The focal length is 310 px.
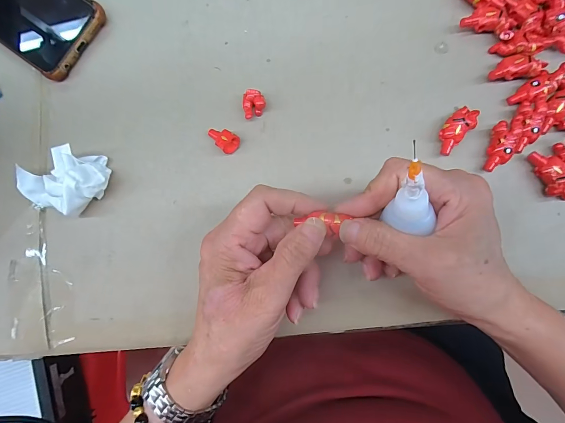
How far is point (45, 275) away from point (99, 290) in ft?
0.155

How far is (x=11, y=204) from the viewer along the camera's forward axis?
0.859ft

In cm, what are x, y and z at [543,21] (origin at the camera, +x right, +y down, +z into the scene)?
(20.2, -14.7, 23.6)

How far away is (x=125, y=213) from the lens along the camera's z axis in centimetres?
25.2

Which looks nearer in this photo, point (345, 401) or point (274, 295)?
point (274, 295)

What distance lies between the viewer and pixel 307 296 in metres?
0.204

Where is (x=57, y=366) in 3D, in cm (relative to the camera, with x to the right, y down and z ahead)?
(-33.2, 22.8, 44.9)

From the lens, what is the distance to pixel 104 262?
249 millimetres

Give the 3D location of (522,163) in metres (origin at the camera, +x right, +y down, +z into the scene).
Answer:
(0.183, -0.037, 0.233)

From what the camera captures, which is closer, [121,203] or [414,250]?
[414,250]

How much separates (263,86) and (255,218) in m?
0.134

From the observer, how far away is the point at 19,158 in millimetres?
268

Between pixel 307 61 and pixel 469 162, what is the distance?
0.507 feet

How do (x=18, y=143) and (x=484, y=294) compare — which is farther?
(x=18, y=143)

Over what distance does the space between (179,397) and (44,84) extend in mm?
282

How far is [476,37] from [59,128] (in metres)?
0.359

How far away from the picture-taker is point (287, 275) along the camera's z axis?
17.7cm

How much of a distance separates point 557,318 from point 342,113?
0.654ft

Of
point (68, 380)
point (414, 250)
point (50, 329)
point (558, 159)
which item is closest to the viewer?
point (414, 250)

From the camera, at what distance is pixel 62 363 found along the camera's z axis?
0.460m

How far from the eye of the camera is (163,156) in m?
0.255

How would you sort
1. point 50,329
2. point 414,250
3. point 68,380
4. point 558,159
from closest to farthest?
1. point 414,250
2. point 558,159
3. point 50,329
4. point 68,380

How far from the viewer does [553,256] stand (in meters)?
0.232
